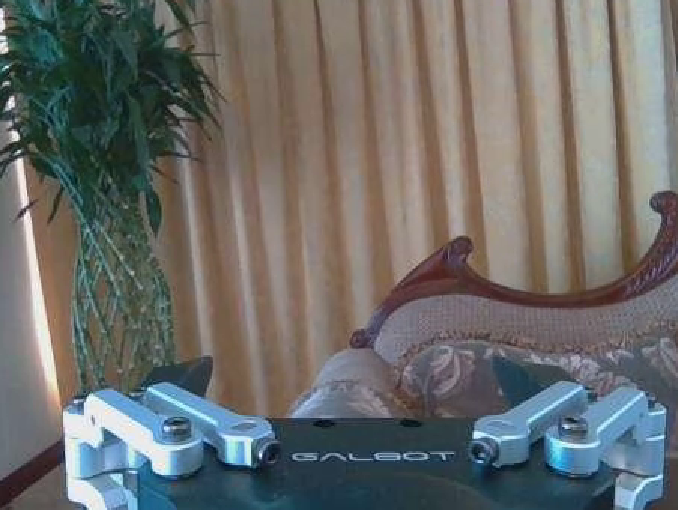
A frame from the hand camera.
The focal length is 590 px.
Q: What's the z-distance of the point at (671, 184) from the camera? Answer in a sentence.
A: Its depth is about 2.00 metres.
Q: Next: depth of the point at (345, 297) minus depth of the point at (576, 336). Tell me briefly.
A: About 0.78 metres.
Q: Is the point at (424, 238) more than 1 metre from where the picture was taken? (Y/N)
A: Y
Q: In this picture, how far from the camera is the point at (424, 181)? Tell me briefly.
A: About 2.19 metres from the camera.
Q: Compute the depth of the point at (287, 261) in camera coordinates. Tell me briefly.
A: Roughly 2.35 metres from the viewpoint.
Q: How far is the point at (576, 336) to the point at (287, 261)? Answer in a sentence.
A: That's roughly 1.15 metres.
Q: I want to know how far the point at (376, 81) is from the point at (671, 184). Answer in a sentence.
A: That's roughly 1.08 metres.
